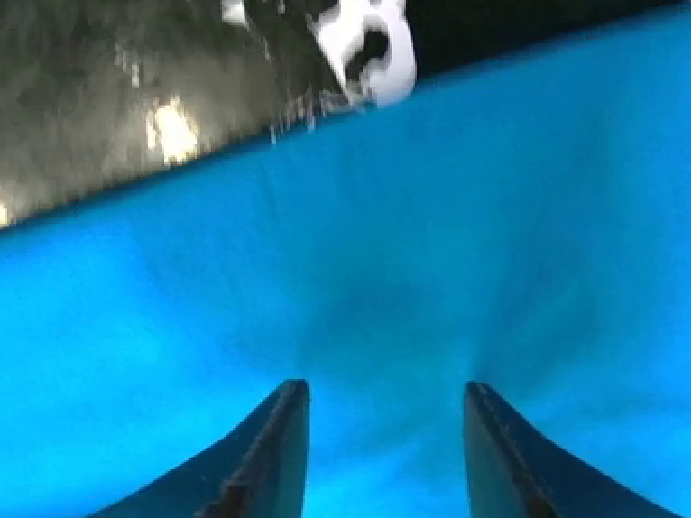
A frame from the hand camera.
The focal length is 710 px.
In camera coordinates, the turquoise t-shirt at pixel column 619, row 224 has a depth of 13.2 cm.
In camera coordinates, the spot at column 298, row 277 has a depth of 14.6 cm.
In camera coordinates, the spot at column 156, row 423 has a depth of 17.0 cm.
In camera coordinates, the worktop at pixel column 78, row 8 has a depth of 12.4 cm.
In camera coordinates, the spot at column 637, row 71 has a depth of 11.8 cm.
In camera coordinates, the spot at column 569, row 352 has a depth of 14.8 cm.
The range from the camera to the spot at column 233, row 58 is 12.5 cm.
